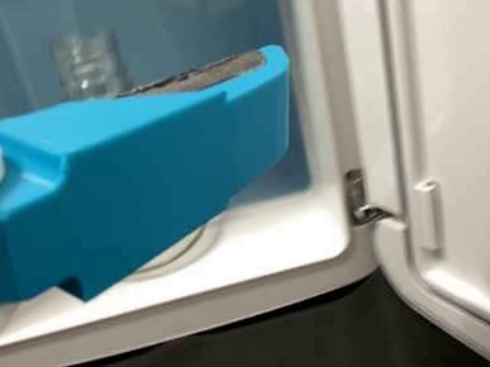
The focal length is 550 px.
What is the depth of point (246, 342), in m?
0.303
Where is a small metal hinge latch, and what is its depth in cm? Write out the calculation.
Pixel: (364, 213)
Edges: (354, 168), (373, 222)
Span in pixels = √((373 - 354)² + (222 - 168)²) = 57 px
Physical span ≈ 3.1 cm
Distance from the camera = focal length × physical span / span in pixels = 550 × 3.1 / 57 = 29.9 cm
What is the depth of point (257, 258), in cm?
32.8
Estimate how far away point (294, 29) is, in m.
0.317
